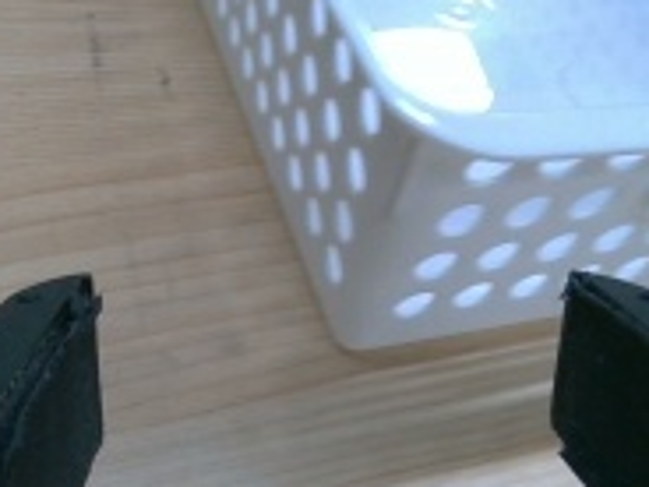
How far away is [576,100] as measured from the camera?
0.899ft

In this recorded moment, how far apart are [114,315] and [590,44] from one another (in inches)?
8.22

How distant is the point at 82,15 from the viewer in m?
0.260

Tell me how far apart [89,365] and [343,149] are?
8.2cm

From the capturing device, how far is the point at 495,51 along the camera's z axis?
0.935ft

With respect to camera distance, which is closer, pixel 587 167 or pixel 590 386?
pixel 590 386

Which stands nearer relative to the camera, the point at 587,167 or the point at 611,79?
the point at 587,167

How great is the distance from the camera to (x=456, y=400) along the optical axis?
189mm

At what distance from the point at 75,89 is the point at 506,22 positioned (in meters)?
0.162

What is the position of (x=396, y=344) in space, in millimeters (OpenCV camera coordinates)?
(17, 25, 192)

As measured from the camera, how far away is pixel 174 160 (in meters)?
0.223

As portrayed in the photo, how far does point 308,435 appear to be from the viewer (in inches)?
6.89

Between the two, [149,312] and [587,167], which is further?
[149,312]

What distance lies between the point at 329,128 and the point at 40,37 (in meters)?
0.134

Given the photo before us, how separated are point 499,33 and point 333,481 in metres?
0.190

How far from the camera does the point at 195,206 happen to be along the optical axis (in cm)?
21.3

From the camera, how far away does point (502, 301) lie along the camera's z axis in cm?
18.9

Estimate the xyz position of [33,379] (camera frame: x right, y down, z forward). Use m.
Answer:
(-0.030, 0.014, 0.075)

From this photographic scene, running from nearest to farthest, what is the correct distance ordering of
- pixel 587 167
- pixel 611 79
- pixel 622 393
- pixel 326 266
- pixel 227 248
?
pixel 622 393
pixel 587 167
pixel 326 266
pixel 227 248
pixel 611 79

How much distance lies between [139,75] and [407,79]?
0.293 ft

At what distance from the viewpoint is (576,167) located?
147mm

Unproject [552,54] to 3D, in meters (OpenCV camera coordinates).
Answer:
(0.081, -0.068, 0.290)

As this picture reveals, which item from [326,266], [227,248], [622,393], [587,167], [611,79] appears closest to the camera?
[622,393]
